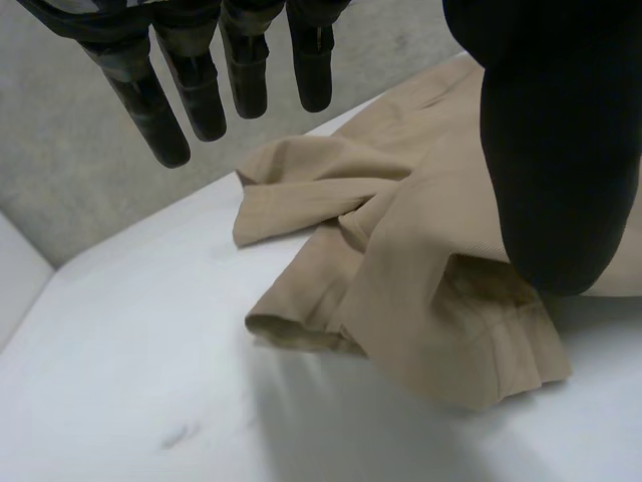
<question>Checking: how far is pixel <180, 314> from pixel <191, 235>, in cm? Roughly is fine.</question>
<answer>19</answer>
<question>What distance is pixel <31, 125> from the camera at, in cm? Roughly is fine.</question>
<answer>63</answer>
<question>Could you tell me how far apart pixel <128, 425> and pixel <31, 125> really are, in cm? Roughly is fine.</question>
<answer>59</answer>
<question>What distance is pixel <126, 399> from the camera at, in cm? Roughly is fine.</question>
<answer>29</answer>
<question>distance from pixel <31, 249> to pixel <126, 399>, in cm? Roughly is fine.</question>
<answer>54</answer>
